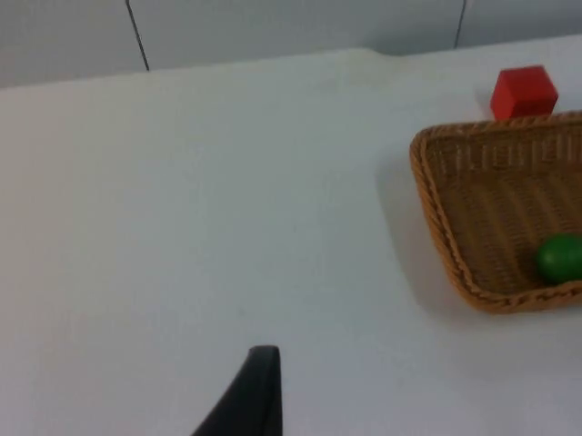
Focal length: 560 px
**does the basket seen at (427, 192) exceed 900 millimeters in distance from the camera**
Nope.

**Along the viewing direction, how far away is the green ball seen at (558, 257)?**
The green ball seen at (558, 257) sits about 469 millimeters away.

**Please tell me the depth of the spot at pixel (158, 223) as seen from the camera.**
563 millimeters from the camera.

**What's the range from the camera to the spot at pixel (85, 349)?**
481 millimeters or so.

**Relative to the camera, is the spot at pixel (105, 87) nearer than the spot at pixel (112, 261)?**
Nope.

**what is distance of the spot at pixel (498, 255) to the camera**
The camera is 513 millimeters from the spot at pixel (498, 255).

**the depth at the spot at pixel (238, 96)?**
679 millimeters or so.

